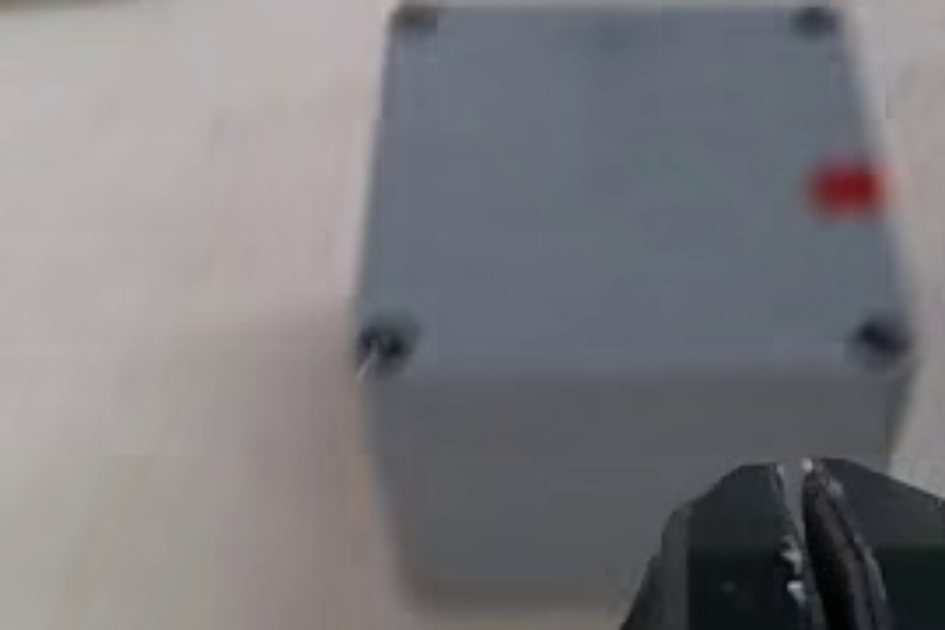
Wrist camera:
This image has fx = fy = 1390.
The camera is separated from the lid by 0.190 metres.
From the image, the width of the lid is estimated at 0.070 metres.
